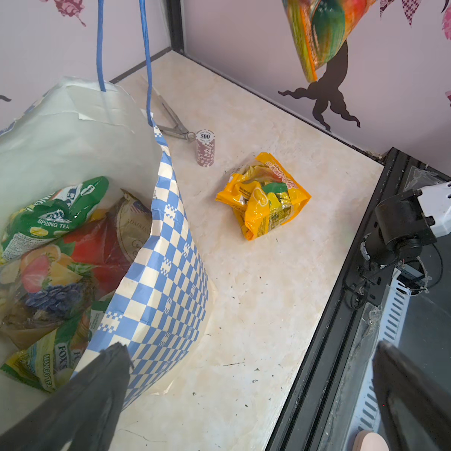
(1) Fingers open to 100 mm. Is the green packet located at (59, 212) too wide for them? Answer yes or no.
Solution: no
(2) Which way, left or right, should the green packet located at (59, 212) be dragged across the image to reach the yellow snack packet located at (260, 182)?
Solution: right
